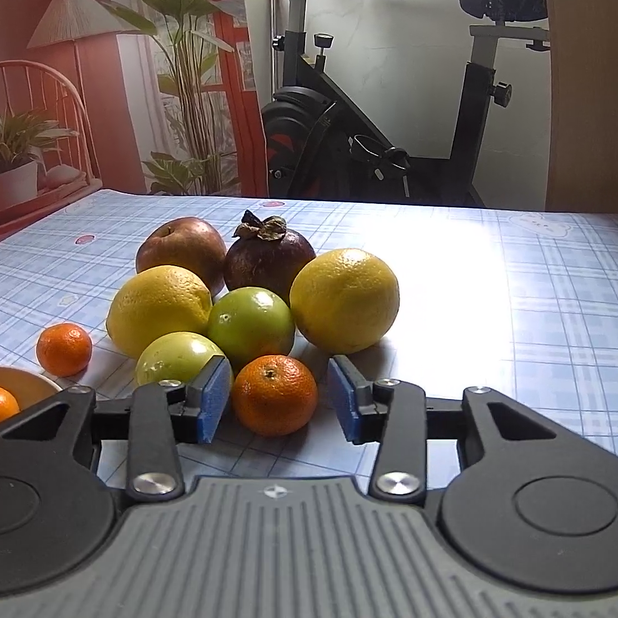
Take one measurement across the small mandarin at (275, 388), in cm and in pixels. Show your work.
Actual span: about 3.7 cm
Edge pixels: (275, 354), (275, 437)
Span in the image = 437 - 354 = 83 px
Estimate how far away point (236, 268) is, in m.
0.252
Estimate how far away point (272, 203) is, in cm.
47.6
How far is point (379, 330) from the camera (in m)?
0.205
